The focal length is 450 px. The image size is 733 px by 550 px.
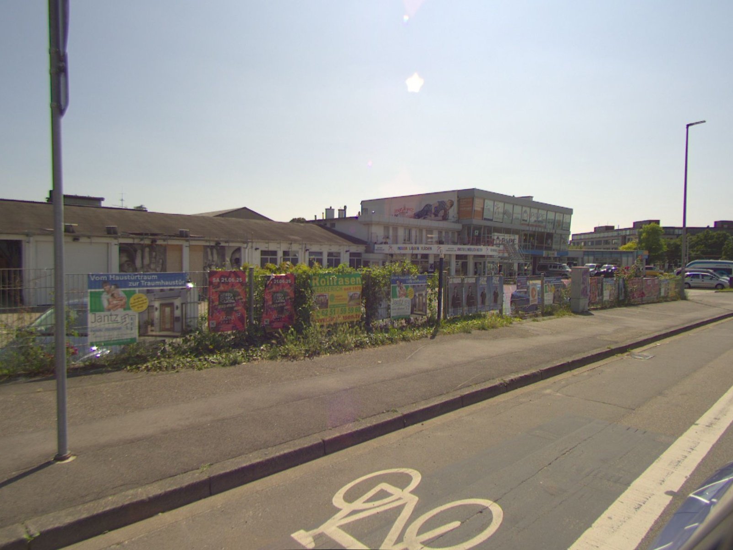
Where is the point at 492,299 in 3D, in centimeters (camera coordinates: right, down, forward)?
(316, 58, 1169)

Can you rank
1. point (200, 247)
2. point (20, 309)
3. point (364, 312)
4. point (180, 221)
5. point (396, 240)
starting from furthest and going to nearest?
point (396, 240) → point (180, 221) → point (200, 247) → point (364, 312) → point (20, 309)

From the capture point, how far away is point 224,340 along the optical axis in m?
6.29

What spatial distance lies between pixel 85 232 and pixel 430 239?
38.0 meters

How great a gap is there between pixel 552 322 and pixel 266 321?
7.74m

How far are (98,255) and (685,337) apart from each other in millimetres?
24230

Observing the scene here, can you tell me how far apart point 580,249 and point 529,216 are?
1839 centimetres

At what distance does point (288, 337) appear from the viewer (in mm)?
6658

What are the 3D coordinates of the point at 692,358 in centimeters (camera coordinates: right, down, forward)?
(579, 142, 850)

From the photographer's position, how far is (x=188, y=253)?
25.7 metres

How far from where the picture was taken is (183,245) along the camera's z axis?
2532 centimetres

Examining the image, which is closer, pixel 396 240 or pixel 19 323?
pixel 19 323

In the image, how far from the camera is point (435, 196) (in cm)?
6002

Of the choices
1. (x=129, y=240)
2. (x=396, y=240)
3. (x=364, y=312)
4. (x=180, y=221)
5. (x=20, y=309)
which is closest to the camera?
(x=20, y=309)

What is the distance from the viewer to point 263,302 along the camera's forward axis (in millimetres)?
6912

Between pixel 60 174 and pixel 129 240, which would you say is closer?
pixel 60 174

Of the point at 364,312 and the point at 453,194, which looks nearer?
the point at 364,312

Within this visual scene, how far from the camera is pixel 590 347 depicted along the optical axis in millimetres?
8738

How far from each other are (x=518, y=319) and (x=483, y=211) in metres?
48.1

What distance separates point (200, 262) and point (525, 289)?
1950 cm

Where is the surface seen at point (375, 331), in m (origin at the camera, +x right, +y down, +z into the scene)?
(0.15, 0.94, 7.86)

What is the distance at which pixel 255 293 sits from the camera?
6837 mm

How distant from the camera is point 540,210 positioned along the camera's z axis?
68.9m
